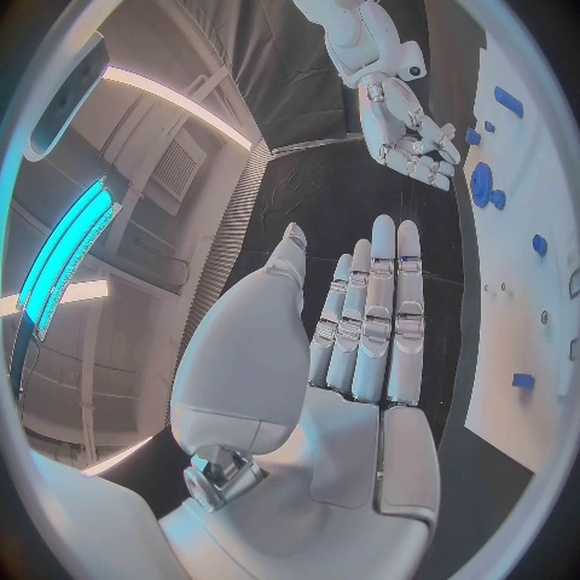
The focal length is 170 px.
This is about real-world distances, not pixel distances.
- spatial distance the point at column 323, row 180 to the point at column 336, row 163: 0.14 metres.
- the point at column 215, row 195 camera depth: 1.64 metres.
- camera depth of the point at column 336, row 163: 0.93 metres.
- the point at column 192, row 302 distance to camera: 1.36 metres.
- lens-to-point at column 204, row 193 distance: 1.71 metres.
